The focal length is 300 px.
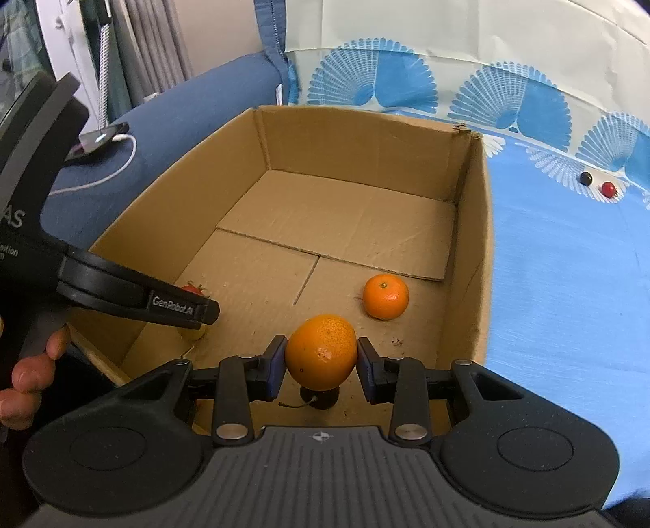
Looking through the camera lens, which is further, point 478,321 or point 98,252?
point 98,252

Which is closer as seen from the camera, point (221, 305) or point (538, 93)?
point (221, 305)

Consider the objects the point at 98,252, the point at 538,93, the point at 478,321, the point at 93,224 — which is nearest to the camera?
the point at 478,321

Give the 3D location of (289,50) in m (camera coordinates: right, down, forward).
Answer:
(-0.072, -0.480, 0.525)

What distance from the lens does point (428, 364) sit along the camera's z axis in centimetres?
22.4

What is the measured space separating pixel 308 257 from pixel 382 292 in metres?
0.100

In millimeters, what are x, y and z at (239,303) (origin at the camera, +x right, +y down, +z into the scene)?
(-79, 29, 283)

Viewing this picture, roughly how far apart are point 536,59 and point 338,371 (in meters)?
0.650

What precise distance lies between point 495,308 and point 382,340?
0.437 ft

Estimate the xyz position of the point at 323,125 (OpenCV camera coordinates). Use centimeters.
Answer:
(0.2, -17.8, 33.8)

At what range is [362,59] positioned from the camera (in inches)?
19.55

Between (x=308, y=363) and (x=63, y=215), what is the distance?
0.313 m

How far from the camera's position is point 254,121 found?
14.16 inches

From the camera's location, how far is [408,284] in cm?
27.8

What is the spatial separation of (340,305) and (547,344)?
218mm

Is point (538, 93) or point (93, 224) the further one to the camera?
point (538, 93)

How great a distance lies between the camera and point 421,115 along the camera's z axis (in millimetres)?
534

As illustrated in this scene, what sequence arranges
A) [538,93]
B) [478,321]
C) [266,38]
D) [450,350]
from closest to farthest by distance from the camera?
[478,321], [450,350], [538,93], [266,38]

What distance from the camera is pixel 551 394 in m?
0.205

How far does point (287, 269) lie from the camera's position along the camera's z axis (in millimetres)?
305

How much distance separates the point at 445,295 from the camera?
26.4 centimetres

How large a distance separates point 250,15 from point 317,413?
0.985 m

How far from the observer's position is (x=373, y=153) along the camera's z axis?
0.342 metres
